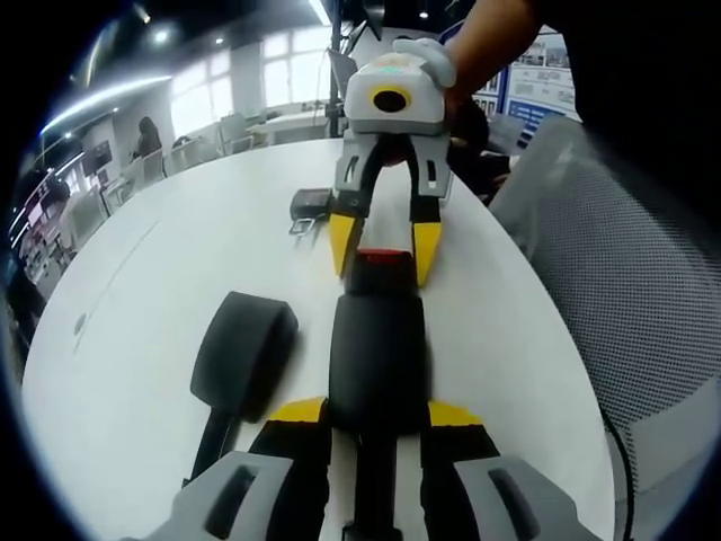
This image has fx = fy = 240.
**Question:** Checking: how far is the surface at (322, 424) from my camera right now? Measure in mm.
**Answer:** The surface at (322, 424) appears at a camera distance of 87 mm.

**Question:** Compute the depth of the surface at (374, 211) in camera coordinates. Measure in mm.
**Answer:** The surface at (374, 211) has a depth from the camera of 276 mm.

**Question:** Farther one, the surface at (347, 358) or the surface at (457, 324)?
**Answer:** Comparing the surface at (457, 324) and the surface at (347, 358), the more distant object is the surface at (457, 324).

